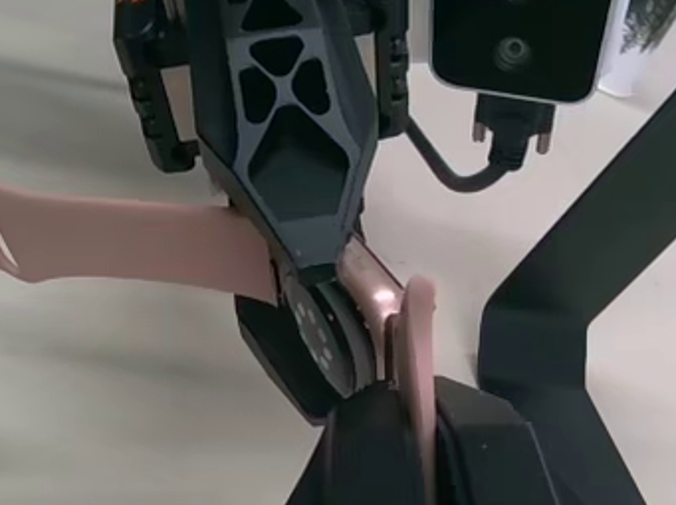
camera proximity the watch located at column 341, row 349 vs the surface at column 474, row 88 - The watch located at column 341, row 349
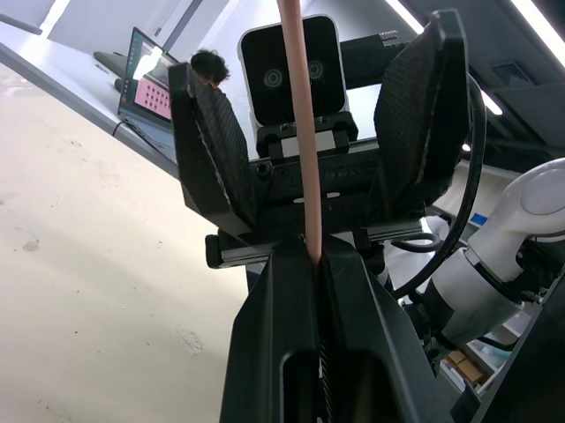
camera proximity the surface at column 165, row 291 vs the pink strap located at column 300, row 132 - The pink strap located at column 300, row 132
